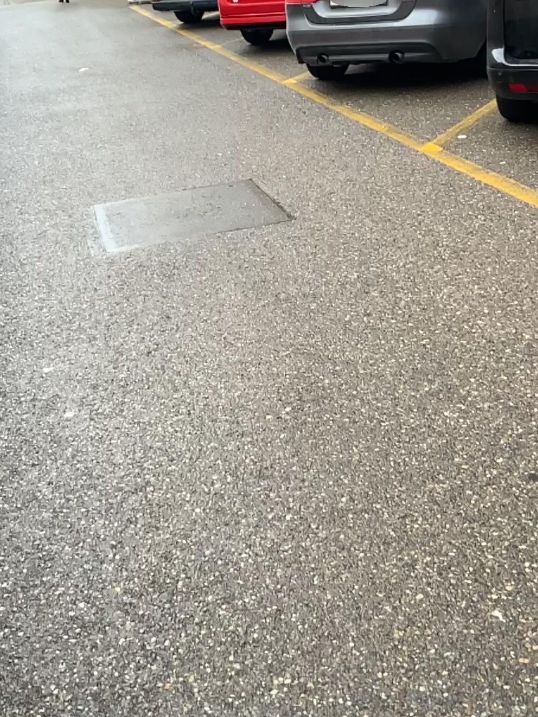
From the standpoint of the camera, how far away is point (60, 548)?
271 centimetres

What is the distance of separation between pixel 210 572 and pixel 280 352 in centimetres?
130

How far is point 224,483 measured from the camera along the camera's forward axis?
2.92 metres

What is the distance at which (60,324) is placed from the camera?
13.7 ft

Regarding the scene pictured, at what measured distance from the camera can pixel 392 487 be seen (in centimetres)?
280

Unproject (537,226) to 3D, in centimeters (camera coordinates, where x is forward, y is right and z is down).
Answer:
(461, 125, -62)

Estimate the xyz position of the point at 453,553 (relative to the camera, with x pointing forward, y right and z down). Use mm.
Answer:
(2505, 460, 485)

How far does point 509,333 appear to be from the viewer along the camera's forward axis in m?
3.64

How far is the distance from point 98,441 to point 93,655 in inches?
39.8

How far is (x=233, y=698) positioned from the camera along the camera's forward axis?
2.14 metres

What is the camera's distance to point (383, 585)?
2.42 m

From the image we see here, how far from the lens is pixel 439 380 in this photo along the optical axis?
3.37 m

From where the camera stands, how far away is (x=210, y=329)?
13.0 ft

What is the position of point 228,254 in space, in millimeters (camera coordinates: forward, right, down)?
(4728, -191, -497)
